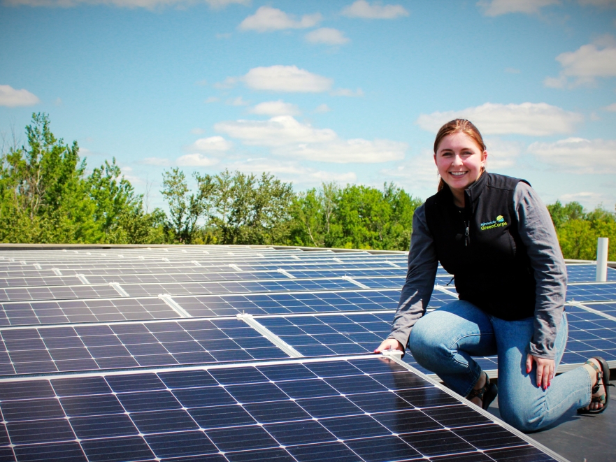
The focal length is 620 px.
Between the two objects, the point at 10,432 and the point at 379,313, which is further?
the point at 379,313

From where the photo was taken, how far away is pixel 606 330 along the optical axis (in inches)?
320

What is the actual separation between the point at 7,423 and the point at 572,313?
765cm

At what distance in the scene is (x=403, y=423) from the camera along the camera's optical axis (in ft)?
12.5

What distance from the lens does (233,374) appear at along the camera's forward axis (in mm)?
4533

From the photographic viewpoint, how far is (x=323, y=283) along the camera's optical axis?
40.3 feet

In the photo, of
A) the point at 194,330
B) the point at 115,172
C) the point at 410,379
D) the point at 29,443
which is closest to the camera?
the point at 29,443

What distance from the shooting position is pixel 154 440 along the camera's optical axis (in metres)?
3.39

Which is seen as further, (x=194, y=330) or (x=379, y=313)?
(x=379, y=313)

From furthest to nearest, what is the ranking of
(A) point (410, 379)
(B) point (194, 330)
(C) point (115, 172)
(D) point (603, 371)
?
(C) point (115, 172), (B) point (194, 330), (D) point (603, 371), (A) point (410, 379)

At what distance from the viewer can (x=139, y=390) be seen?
4.17 metres

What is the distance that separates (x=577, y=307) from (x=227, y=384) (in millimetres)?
6673

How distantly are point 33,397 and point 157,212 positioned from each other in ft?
245

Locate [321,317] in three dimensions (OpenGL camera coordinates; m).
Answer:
(0.17, -1.09, -7.76)

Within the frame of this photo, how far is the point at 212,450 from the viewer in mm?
3297

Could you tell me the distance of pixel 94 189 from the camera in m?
75.1

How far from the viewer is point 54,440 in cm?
332

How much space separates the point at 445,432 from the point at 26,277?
11596 millimetres

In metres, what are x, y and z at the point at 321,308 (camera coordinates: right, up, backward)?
(0.19, -1.14, -9.07)

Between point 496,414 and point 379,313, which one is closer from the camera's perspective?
point 496,414

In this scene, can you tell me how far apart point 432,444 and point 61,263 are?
48.2ft

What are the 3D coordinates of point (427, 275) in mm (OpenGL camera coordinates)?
(1047, -392, -5410)

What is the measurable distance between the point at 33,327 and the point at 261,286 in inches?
205
